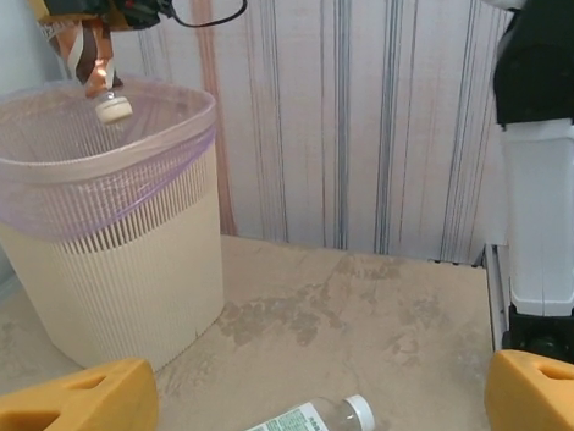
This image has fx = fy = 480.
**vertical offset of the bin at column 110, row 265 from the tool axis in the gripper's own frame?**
down 19.9 centimeters

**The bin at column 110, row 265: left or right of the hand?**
left

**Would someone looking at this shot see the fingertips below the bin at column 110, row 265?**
yes

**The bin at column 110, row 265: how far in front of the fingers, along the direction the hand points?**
about 33.4 centimeters

